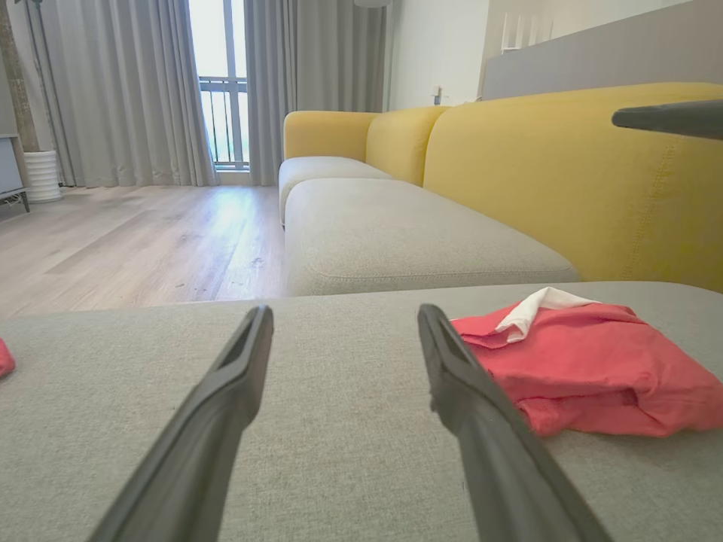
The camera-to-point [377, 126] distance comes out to 8 feet.
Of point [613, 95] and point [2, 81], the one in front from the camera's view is point [613, 95].
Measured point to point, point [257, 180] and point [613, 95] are 11 feet apart.
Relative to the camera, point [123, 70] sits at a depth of 10 feet.
